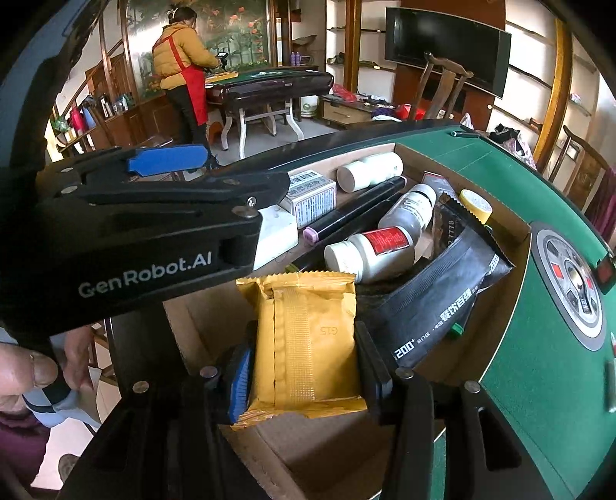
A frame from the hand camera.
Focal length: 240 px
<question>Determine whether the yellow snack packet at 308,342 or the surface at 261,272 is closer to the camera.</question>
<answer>Measured from the camera, the closer of the yellow snack packet at 308,342 and the surface at 261,272 is the yellow snack packet at 308,342.</answer>
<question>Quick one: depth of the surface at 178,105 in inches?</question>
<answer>From the look of it, the surface at 178,105 is 44.9 inches from the camera.</answer>
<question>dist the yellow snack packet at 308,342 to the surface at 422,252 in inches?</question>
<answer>As the crow flies, the yellow snack packet at 308,342 to the surface at 422,252 is 5.3 inches.</answer>
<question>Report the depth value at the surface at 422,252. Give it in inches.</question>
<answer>The surface at 422,252 appears at a camera distance of 7.1 inches.</answer>
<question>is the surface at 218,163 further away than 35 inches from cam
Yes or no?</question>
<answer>yes</answer>
